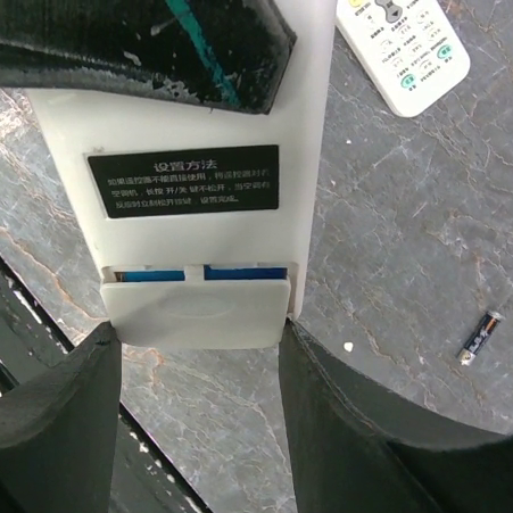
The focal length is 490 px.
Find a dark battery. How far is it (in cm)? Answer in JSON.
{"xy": [491, 319], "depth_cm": 33.4}
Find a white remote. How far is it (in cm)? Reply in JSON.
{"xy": [398, 31], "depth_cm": 26.9}
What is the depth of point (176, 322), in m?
0.134
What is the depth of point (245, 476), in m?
0.358
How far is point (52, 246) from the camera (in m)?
0.306
